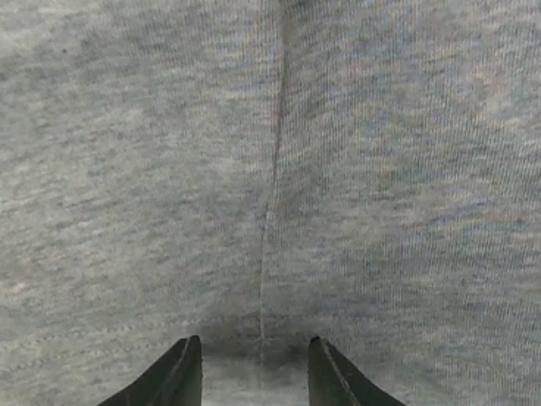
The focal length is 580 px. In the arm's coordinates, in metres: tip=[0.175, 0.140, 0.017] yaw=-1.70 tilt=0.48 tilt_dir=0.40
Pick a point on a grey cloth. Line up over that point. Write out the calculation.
Grey cloth: at (78, 144)
Spot straight below the gripper: (262, 333)
Offset right in the image ≈ -0.048 m
Offset up in the image ≈ 0.048 m
Image right, in the arm's axes = (cos(yaw), sin(yaw)) = (cos(-1.70), sin(-1.70)) = (-0.129, -0.992)
Image up, in the arm's axes = (-sin(yaw), cos(yaw)) = (0.992, -0.129)
Move = offset right × image right + offset up × image up = -0.048 × (-0.129, -0.992) + 0.048 × (0.992, -0.129) = (0.054, 0.041) m
Target = tip + move = (0.175, 0.140) + (0.054, 0.041) = (0.229, 0.181) m
Distance to move = √(0.054² + 0.041²) = 0.068 m
Lined up before the move (within 0.02 m)? 0.068 ≥ 0.02, so no
